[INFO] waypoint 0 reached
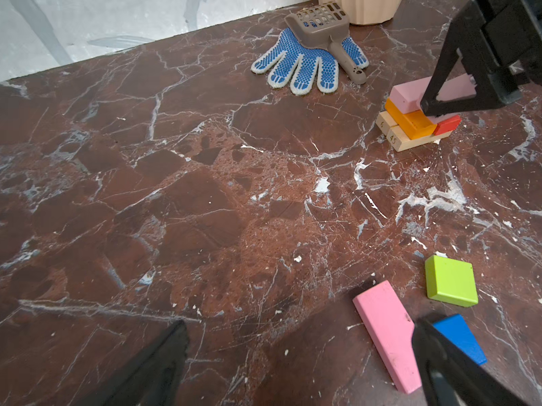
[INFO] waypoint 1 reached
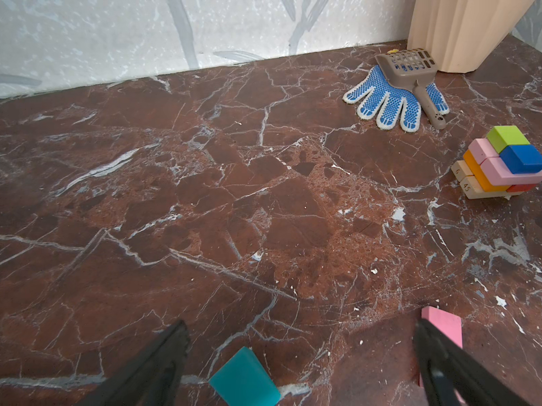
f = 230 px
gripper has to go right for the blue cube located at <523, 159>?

Yes

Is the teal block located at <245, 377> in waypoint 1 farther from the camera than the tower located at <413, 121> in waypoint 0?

No

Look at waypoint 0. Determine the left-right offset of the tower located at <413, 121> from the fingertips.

Right: 0.127 meters

